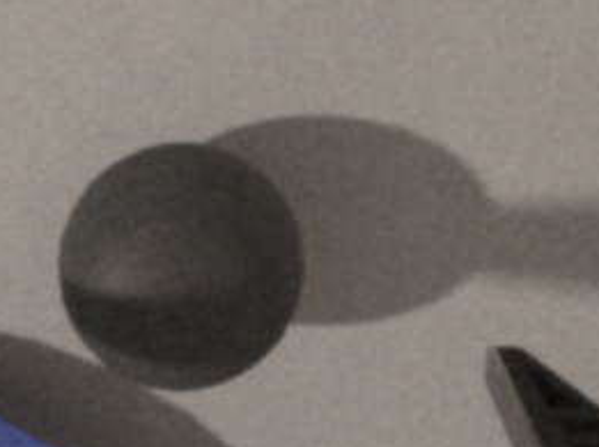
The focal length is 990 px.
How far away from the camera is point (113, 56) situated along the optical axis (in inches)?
6.64

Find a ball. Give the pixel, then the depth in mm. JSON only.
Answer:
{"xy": [182, 267], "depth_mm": 142}

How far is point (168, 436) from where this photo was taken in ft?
0.649

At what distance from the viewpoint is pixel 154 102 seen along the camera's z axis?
0.565 feet

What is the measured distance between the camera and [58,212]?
179 millimetres

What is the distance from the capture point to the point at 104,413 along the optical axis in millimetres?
195
